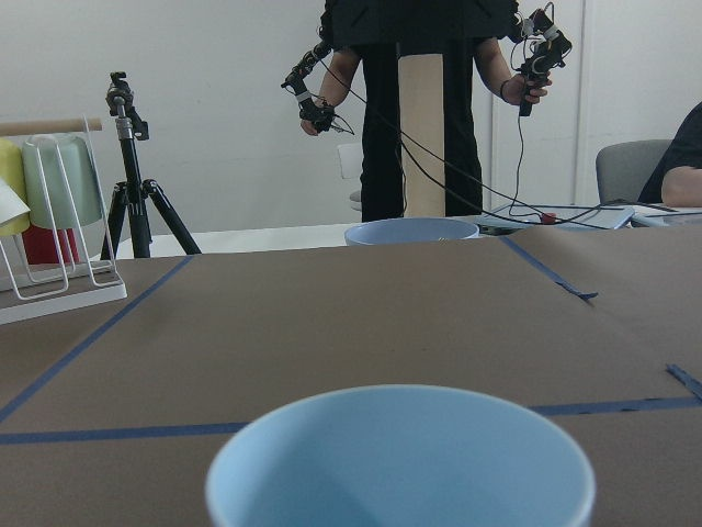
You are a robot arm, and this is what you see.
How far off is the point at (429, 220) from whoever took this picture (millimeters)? Approx. 839 millimeters
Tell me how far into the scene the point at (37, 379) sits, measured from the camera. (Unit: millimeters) Approx. 349 millimeters
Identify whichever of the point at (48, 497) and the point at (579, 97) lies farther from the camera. The point at (579, 97)
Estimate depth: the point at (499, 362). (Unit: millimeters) Approx. 331 millimeters
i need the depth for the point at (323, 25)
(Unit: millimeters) Approx. 1175 millimeters
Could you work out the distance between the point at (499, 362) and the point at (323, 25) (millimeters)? Approx. 1058 millimeters
